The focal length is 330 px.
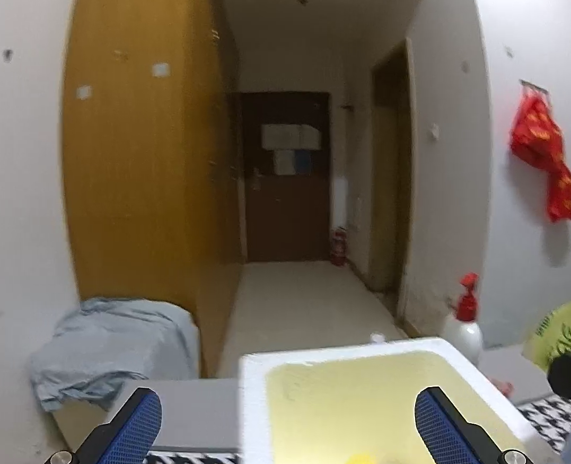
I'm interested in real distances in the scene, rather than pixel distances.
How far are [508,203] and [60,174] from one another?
6.523 feet

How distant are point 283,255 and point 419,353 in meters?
3.716

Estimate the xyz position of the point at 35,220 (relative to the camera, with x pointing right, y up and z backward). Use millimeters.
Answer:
(-974, 99, -1014)

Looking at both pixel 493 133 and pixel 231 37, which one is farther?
pixel 231 37

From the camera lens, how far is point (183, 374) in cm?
115.8

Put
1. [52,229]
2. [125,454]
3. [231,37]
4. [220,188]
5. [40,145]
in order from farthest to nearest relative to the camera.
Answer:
[231,37] > [220,188] > [52,229] > [40,145] > [125,454]

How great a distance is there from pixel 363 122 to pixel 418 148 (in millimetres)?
1197

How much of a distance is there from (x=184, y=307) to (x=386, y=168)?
2.092m

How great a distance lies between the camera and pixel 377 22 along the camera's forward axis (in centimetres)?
235.5

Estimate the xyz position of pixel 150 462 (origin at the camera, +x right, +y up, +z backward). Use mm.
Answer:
(-161, -259, -286)

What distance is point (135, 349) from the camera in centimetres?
97.6

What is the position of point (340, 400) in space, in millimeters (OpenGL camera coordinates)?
(46, -137, -239)

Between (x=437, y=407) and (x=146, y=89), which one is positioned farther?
(x=146, y=89)

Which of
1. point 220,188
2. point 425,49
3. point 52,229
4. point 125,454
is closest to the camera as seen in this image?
point 125,454

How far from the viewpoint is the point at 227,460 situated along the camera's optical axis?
0.299m

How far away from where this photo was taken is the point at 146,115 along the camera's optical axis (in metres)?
1.200

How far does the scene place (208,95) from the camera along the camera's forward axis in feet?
5.715

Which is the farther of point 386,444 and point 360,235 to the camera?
point 360,235

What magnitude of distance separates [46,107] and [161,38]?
55.5cm

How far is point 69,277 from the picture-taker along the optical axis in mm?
1241

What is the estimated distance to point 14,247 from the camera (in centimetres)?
87.1

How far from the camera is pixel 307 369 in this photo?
233 millimetres

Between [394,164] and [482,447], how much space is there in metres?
2.860
